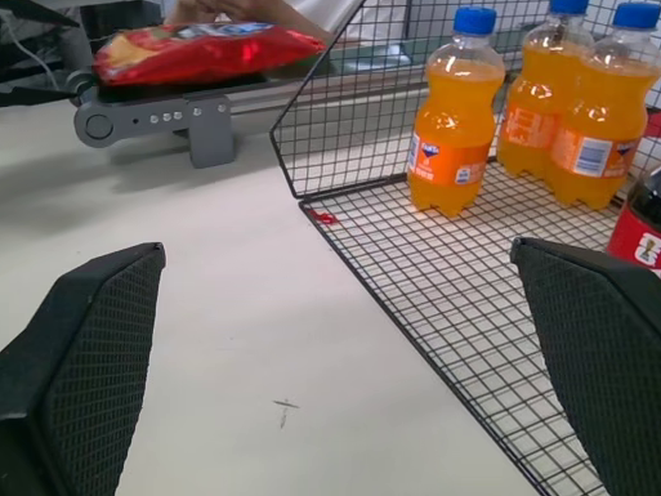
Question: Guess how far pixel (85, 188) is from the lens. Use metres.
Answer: About 0.456 metres

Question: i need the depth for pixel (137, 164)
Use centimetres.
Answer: About 49.8 centimetres

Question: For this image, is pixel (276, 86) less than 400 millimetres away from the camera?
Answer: No

